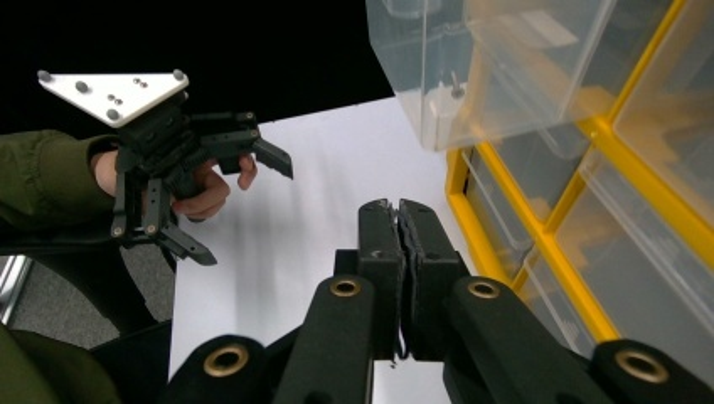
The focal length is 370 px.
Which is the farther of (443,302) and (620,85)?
(620,85)

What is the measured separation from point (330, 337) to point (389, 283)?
0.92 inches

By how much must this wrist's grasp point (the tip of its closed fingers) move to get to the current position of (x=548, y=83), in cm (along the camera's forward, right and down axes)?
(4.3, 7.3, -5.7)

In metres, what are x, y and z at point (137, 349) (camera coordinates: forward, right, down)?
(0.436, -0.263, 0.177)

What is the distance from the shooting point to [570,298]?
23.1 cm

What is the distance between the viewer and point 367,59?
3.568 feet

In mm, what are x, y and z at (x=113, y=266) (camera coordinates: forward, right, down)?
(492, -329, 88)

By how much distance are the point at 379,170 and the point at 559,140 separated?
27.1cm

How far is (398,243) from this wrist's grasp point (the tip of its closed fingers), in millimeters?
27

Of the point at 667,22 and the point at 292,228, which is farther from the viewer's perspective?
the point at 292,228

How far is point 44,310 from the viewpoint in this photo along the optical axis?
1061 millimetres

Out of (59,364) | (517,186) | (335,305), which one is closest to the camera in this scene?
(335,305)

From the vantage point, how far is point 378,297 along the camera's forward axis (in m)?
0.077

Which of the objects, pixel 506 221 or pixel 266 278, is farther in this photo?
pixel 266 278

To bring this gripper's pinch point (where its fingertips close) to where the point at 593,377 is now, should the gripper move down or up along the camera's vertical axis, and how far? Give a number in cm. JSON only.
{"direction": "down", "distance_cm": 2.0}

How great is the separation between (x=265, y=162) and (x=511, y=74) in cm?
22.0

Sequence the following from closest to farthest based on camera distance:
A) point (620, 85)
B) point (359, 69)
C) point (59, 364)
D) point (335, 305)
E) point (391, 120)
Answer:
point (335, 305)
point (620, 85)
point (59, 364)
point (391, 120)
point (359, 69)

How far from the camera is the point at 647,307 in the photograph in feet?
0.592

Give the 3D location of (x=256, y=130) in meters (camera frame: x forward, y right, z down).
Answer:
(0.314, -0.086, -0.061)

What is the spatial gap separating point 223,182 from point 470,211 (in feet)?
0.828

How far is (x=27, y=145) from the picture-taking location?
34.3 centimetres

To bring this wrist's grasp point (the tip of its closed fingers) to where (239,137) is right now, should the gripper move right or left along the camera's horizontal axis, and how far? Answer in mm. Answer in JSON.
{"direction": "left", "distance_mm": 107}

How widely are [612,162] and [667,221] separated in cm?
3.7

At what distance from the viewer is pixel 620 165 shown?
17.1cm

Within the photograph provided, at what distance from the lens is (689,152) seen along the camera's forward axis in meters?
0.142

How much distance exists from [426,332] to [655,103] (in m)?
0.148

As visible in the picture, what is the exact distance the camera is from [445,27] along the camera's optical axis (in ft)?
0.419
